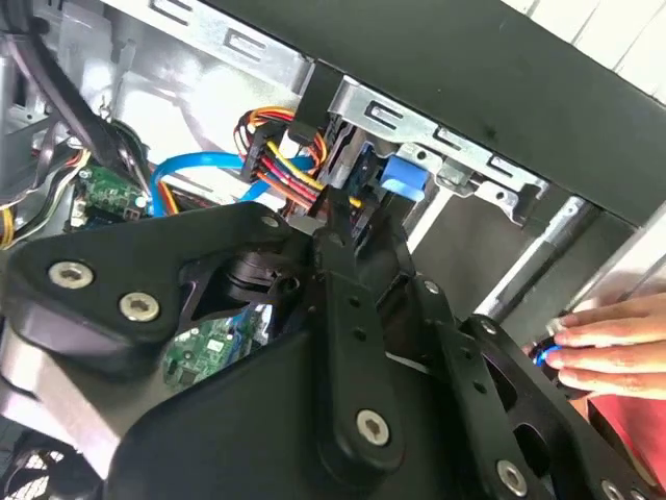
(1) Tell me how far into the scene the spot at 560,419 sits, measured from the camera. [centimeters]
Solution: 9.0 cm
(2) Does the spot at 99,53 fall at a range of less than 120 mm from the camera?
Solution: No
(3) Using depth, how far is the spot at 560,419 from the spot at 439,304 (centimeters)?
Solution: 3.9 cm
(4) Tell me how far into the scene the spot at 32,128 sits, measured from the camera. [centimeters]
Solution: 21.7 cm
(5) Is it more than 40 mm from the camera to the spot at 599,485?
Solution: Yes
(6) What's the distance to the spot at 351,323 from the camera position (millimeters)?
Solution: 83 mm
